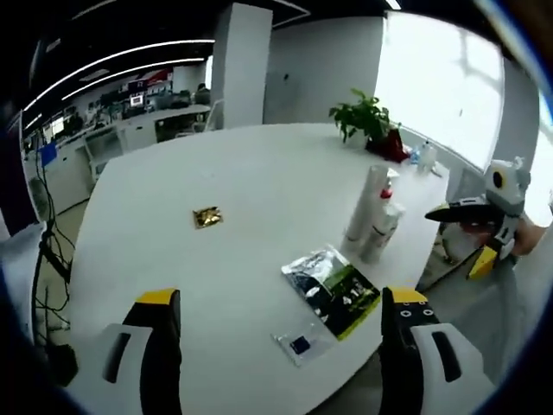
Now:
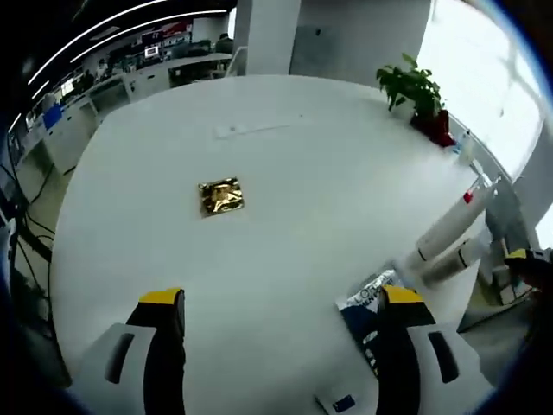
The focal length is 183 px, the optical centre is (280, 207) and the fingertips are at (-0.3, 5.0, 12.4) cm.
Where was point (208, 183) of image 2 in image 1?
[199, 210]
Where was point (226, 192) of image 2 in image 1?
[211, 214]
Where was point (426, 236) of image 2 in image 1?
[349, 224]
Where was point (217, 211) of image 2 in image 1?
[205, 225]
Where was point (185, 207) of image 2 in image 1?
[181, 225]
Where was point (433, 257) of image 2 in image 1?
[360, 237]
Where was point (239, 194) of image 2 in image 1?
[219, 215]
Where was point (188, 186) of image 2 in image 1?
[182, 211]
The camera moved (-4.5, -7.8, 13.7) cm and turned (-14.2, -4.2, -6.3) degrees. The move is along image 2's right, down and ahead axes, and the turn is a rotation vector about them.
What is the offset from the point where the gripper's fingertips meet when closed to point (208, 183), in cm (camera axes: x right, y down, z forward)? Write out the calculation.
Same point in image 1: (199, 210)
Lens distortion: small
Corrected for the turn = (199, 210) rotated by (14.2, 4.2, 6.3) degrees = (215, 156)
Disparity in y = 156 - 183 = -27 px
Pixels from centre = 156 - 207 = -51 px
Depth = (focal length * move down - pixels from centre * move ahead) / disparity = (183 * (-7.8) - (-51) * 13.7) / (-27) = (-1427.4 - (-698.7)) / (-27) = -728.7 / (-27) = 27.0 cm
Right of the camera: about -11.3 cm
Down from the camera: about -3.7 cm
Offset = (right, down, depth) - fingertips = (-11.3, -3.7, 27.0) - (-0.3, 5.0, 12.4) = (-11.0, -8.7, 14.6) cm
Between the fingers? no
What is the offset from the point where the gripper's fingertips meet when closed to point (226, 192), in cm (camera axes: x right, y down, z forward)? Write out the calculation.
Same point in image 1: (211, 214)
Lens distortion: small
Corrected for the turn = (211, 214) rotated by (14.2, 4.2, 6.3) degrees = (227, 162)
Disparity in y = 162 - 192 = -30 px
Pixels from centre = 162 - 207 = -45 px
Depth = (focal length * move down - pixels from centre * move ahead) / disparity = (183 * (-7.8) - (-45) * 13.7) / (-30) = (-1427.4 - (-616.5)) / (-30) = -810.9 / (-30) = 27.0 cm
Right of the camera: about -8.2 cm
Down from the camera: about -2.2 cm
Offset = (right, down, depth) - fingertips = (-8.2, -2.2, 27.0) - (-0.3, 5.0, 12.4) = (-7.9, -7.2, 14.6) cm
Between the fingers? no
